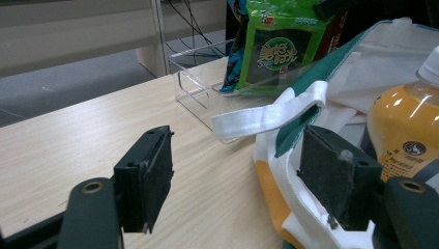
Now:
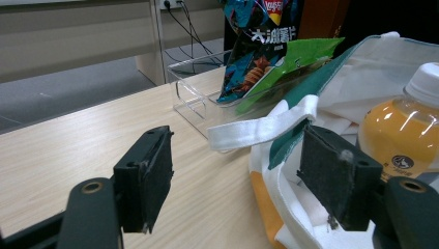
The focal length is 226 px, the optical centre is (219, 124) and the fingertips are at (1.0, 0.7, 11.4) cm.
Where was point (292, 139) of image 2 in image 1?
[301, 126]
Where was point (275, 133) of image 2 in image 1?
[283, 120]
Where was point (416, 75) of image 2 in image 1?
[430, 57]
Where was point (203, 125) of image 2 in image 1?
[206, 115]
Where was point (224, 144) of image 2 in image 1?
[229, 133]
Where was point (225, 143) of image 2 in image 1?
[230, 131]
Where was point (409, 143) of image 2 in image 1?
[421, 129]
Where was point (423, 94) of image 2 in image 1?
[437, 77]
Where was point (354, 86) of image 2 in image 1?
[362, 74]
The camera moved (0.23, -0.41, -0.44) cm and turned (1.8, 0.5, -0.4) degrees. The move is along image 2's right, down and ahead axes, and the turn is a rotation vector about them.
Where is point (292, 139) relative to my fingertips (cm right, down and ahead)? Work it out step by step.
Same point in image 1: (301, 126)
Lens distortion: small
Corrected for the turn = (301, 126) rotated by (-1.8, -0.5, 0.4) degrees = (299, 134)
Disparity in x = 299 - 292 = 7 px, too small to triangulate
Estimated depth: about 16.8 cm
Right of the camera = (x - centre x) * depth / focal length = (292 - 219) * 16.8 / 226 = 5.4 cm
Down from the camera = (y - centre y) * depth / focal length = (139 - 124) * 16.8 / 226 = 1.1 cm
From the fingertips = (right, down, depth) - fingertips = (5.4, 1.1, 16.8) - (1.0, 0.7, 11.4) = (4.4, 0.4, 5.4) cm
Would the fingertips close on that exact spot? no
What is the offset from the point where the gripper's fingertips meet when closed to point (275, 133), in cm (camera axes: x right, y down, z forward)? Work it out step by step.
Same point in image 1: (283, 120)
Lens distortion: small
Corrected for the turn = (283, 120) rotated by (-1.8, -0.5, 0.4) degrees = (281, 128)
Disparity in x = 281 - 275 = 6 px, too small to triangulate
Estimated depth: about 18.2 cm
Right of the camera = (x - centre x) * depth / focal length = (275 - 219) * 18.2 / 226 = 4.5 cm
Down from the camera = (y - centre y) * depth / focal length = (133 - 124) * 18.2 / 226 = 0.7 cm
From the fingertips = (right, down, depth) - fingertips = (4.5, 0.7, 18.2) - (1.0, 0.7, 11.4) = (3.5, 0.0, 6.8) cm
Would the fingertips close on that exact spot? no
